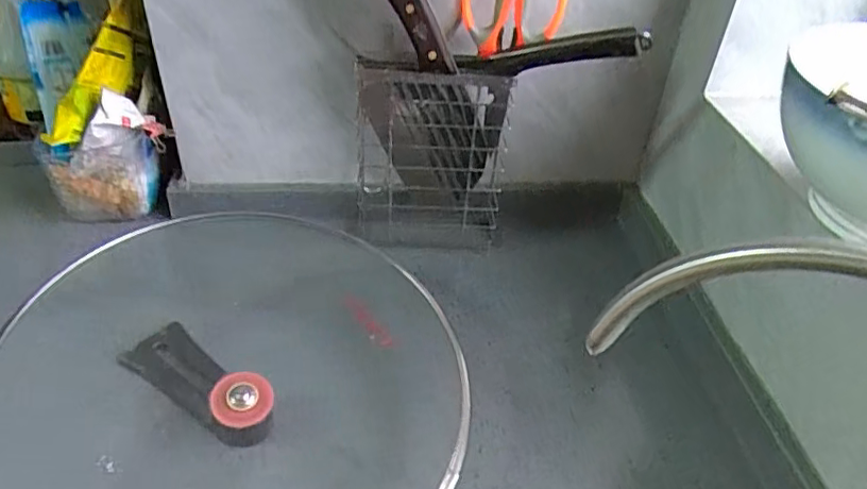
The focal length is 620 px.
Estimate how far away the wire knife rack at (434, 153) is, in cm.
61.4
